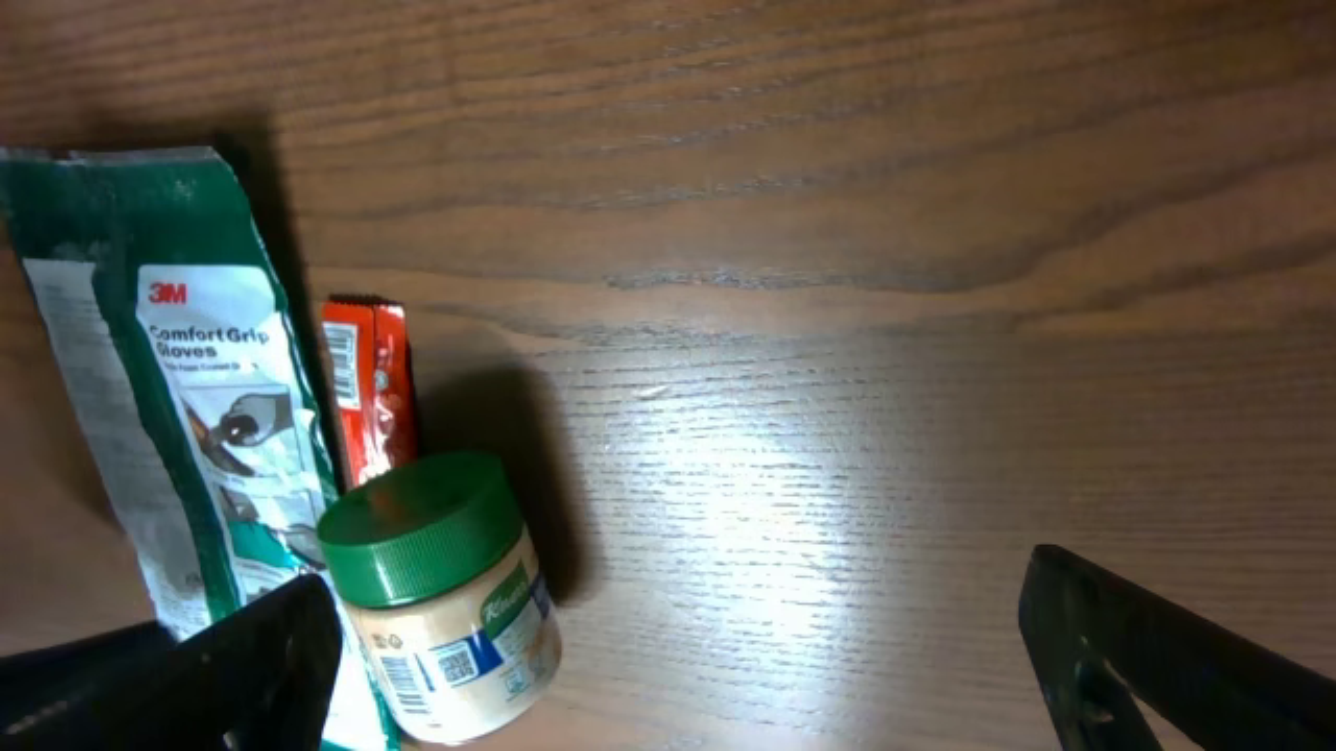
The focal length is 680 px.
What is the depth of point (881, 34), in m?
0.178
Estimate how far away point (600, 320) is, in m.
0.230
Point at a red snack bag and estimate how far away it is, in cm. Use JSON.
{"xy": [364, 324], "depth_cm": 25.2}
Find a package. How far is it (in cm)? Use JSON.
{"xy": [159, 295], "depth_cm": 25.8}
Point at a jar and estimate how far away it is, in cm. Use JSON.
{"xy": [424, 535], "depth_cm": 21.1}
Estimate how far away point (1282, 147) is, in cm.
16.5
